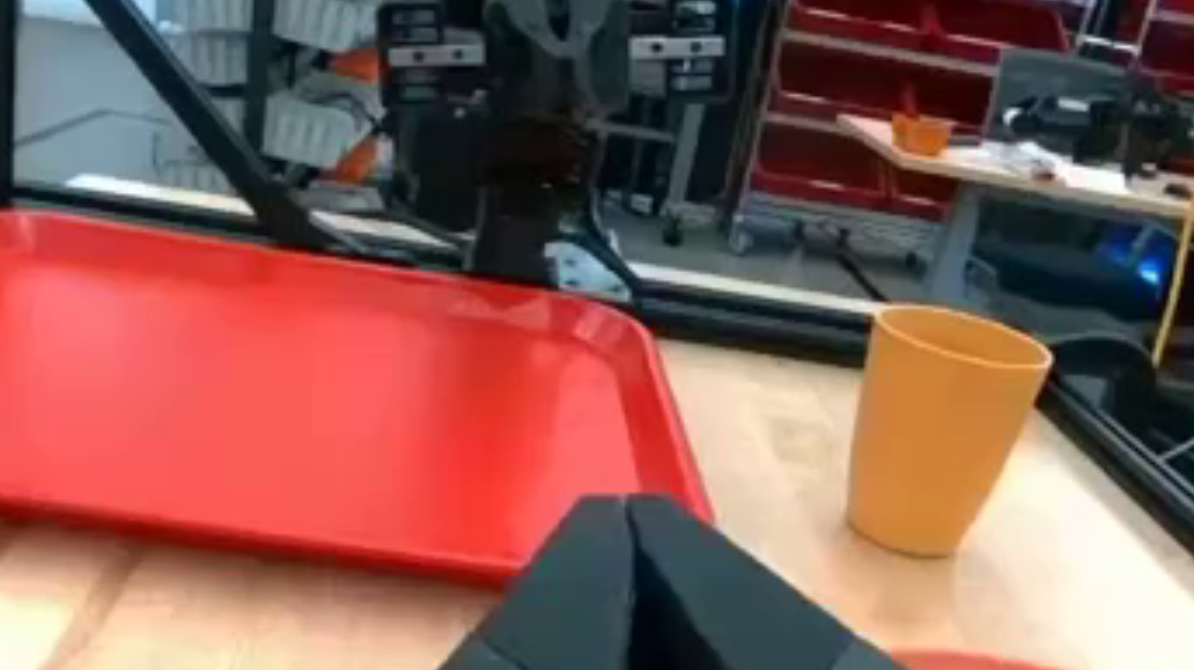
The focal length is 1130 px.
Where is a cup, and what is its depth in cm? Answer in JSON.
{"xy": [956, 369], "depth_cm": 47.6}
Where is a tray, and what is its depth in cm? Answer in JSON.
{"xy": [175, 387], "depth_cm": 54.7}
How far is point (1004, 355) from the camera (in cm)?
52.1
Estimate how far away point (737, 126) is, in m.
3.689
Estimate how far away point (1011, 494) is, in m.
0.602
